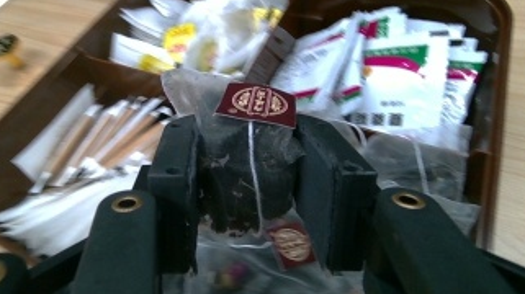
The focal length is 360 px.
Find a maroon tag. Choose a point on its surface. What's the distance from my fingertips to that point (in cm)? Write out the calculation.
Where the fingertips would meet: pixel (243, 138), depth ≈ 11.2 cm
Maroon tag: pixel (252, 102), depth ≈ 9.8 cm
Forward = object depth - fingertip depth = 9.8 - 11.2 = -1.4 cm
Right of the fingertips ≈ 0.1 cm
Down from the fingertips ≈ -1.1 cm
Straight-line distance = √(forward² + right² + down²) = √((-1.4)² + 0.1² + (-1.1)²) = 1.8 cm
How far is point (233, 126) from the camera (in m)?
0.092
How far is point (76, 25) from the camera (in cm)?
38.3
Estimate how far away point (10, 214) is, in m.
0.197
